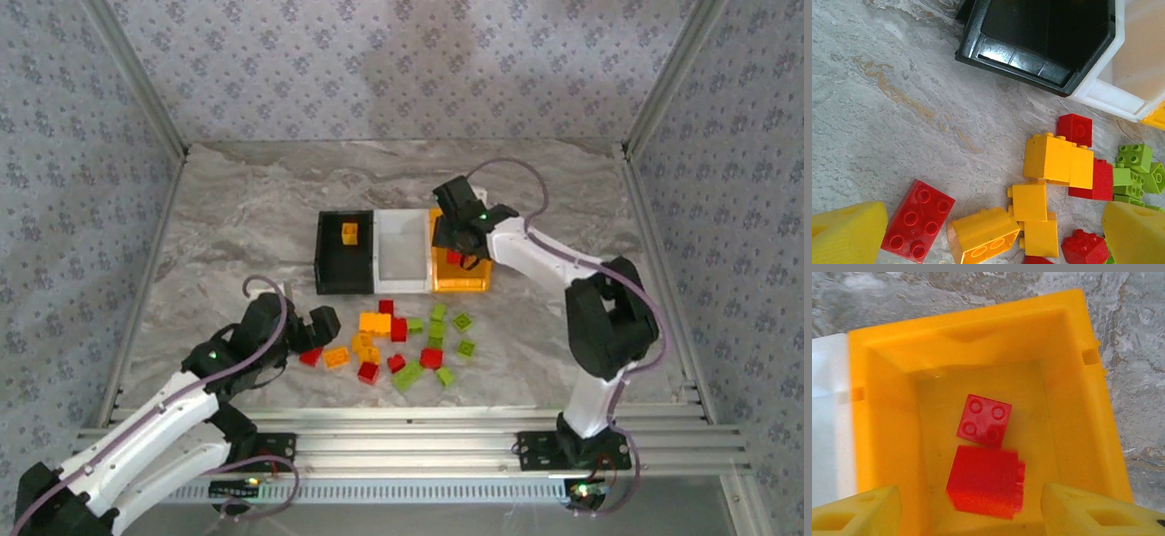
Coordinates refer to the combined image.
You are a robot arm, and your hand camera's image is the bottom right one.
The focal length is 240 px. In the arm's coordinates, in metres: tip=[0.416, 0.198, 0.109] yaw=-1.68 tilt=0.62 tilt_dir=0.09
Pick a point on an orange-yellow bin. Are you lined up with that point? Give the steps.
Orange-yellow bin: pixel (869, 411)
Spot straight below the gripper: (981, 481)
Error right in the image ≈ -0.051 m
Error up in the image ≈ 0.037 m
Image right, in the arm's axes = (cos(yaw), sin(yaw)) = (cos(-1.68), sin(-1.68)) = (-0.109, -0.994)
Image up, in the arm's axes = (-sin(yaw), cos(yaw)) = (0.994, -0.109)
Move = error right × image right + error up × image up = -0.051 × (-0.109, -0.994) + 0.037 × (0.994, -0.109) = (0.042, 0.047) m
Target = tip + move = (0.416, 0.198) + (0.042, 0.047) = (0.458, 0.245) m
Length of the move = √(0.042² + 0.047²) = 0.063 m
Lined up (within 0.02 m)? 0.063 ≥ 0.02, so no
